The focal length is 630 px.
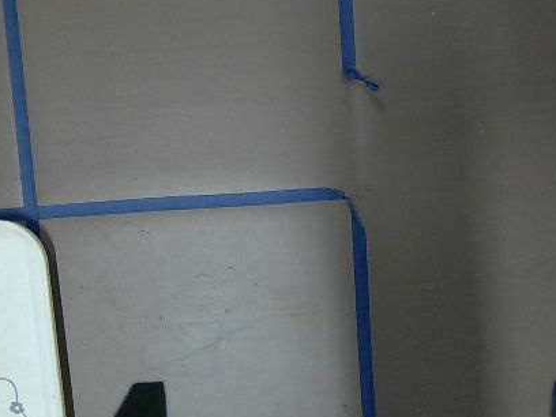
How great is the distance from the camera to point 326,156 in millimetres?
458

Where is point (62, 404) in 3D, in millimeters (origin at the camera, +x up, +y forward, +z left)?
(-147, 498, 162)

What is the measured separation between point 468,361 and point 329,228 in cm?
14.6

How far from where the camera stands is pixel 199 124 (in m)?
0.461

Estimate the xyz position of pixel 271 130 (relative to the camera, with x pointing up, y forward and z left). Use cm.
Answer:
(5.7, 45.8, 0.4)

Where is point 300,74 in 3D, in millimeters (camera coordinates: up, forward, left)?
(97, 450, -16)

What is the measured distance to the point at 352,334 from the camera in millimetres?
478

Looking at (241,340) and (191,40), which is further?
(241,340)

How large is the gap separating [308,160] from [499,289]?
0.171 m

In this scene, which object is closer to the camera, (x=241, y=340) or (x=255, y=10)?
(x=255, y=10)

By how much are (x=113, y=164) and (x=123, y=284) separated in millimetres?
90

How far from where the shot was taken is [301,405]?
490 millimetres

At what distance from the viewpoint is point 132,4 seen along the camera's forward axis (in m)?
0.450

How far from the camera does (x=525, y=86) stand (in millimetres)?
439

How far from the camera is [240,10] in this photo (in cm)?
44.5

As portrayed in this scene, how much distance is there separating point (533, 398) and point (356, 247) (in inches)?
6.97

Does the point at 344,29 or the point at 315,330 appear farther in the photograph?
the point at 315,330

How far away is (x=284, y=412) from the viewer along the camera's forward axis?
1.613 ft

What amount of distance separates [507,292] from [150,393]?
0.379 m

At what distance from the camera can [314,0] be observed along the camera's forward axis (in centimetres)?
44.1
